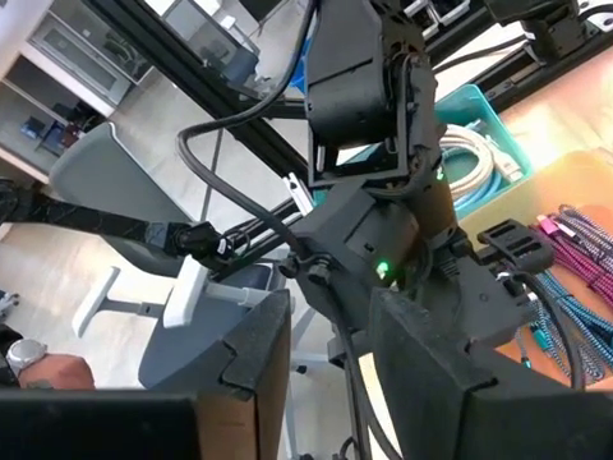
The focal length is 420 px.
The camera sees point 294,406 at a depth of 155.0 cm.
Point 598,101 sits 46.4 cm from the camera.
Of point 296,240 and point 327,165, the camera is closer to point 296,240.
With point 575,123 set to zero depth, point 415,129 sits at -24.0 cm.
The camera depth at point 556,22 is 48.1 cm.
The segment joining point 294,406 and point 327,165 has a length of 146.5 cm.
